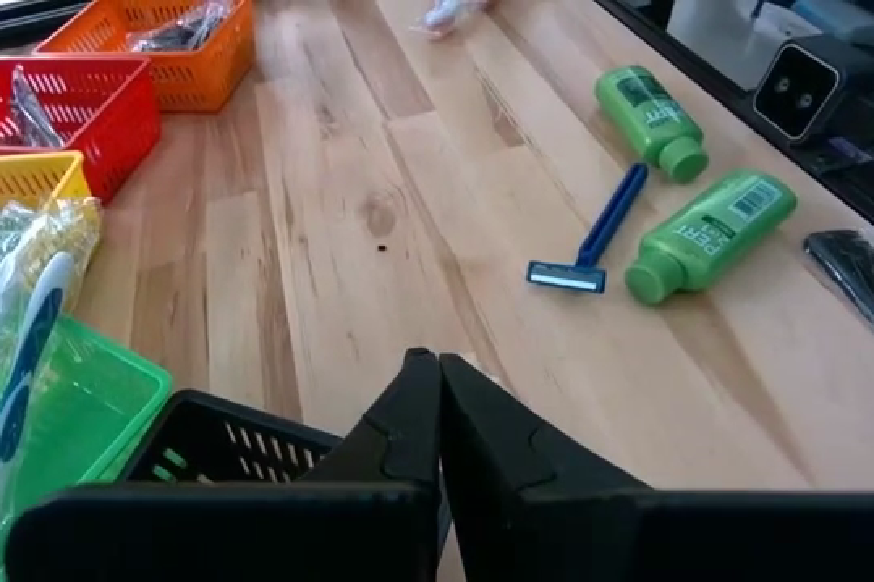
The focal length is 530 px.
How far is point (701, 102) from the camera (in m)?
0.38
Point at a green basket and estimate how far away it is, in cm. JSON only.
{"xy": [102, 388], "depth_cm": 26.1}
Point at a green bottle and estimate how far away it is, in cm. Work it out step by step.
Location: (735, 212)
Edge pixels: (685, 207), (729, 265)
Size in pixels = √((729 − 685)² + (265 − 207)²) = 73 px
Real size ≈ 3.8 cm
Distance = focal length × real size ÷ size in pixels = 530 × 3.8 ÷ 73 = 27.6 cm
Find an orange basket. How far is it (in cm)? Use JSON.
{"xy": [196, 75], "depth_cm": 41.0}
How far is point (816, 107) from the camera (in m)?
0.30
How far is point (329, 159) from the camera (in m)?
0.38
